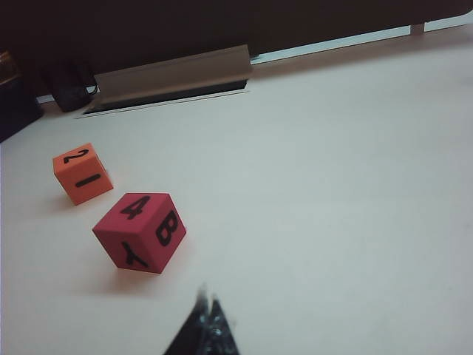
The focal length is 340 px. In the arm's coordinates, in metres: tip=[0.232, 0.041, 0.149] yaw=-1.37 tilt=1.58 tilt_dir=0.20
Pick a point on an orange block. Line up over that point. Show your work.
Orange block: at (79, 170)
Where the gripper would land: below the image
Offset right in the image: about -0.219 m
Offset up in the image: about 0.289 m
Image right, in the arm's axes = (cos(yaw), sin(yaw)) = (cos(-1.37), sin(-1.37)) = (0.199, -0.980)
Image up, in the arm's axes = (-sin(yaw), cos(yaw)) = (0.980, 0.199)
Move = offset right * image right + offset up * image up = -0.219 * (0.199, -0.980) + 0.289 * (0.980, 0.199) = (0.240, 0.272) m
Target = tip + move = (0.232, 0.041) + (0.240, 0.272) = (0.472, 0.313) m
Length of the move = sqrt(0.240^2 + 0.272^2) = 0.363 m
Already lined up (within 0.02 m)? 0.363 >= 0.02, so no
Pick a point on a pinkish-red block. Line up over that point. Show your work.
Pinkish-red block: at (142, 231)
Where the gripper would land: below the image
Offset right in the image: about -0.096 m
Offset up in the image: about 0.148 m
Image right, in the arm's axes = (cos(yaw), sin(yaw)) = (cos(-1.37), sin(-1.37)) = (0.199, -0.980)
Image up, in the arm's axes = (-sin(yaw), cos(yaw)) = (0.980, 0.199)
Move = offset right * image right + offset up * image up = -0.096 * (0.199, -0.980) + 0.148 * (0.980, 0.199) = (0.126, 0.124) m
Target = tip + move = (0.232, 0.041) + (0.126, 0.124) = (0.358, 0.165) m
Length of the move = sqrt(0.126^2 + 0.124^2) = 0.177 m
Already lined up (within 0.02 m)? 0.177 >= 0.02, so no
